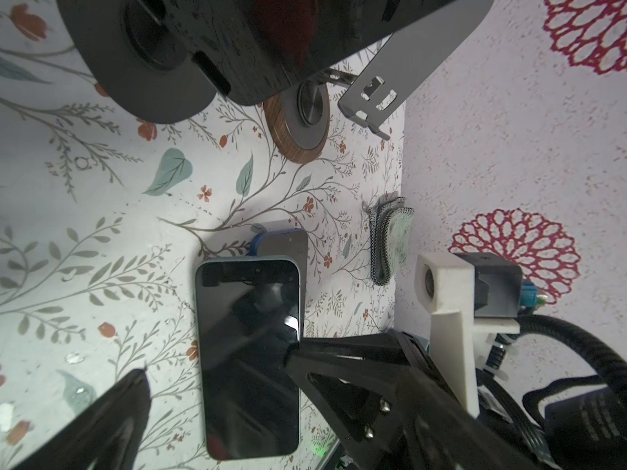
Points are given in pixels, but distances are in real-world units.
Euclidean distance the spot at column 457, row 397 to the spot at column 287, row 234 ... 148 millimeters
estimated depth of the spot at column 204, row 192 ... 159 millimeters
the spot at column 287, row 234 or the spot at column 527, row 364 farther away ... The spot at column 527, row 364
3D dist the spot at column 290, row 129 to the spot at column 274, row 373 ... 175 millimeters
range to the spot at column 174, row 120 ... 139 millimeters
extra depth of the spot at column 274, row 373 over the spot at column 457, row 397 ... 35 millimeters
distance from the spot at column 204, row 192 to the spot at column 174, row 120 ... 42 millimeters
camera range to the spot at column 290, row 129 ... 206 millimeters
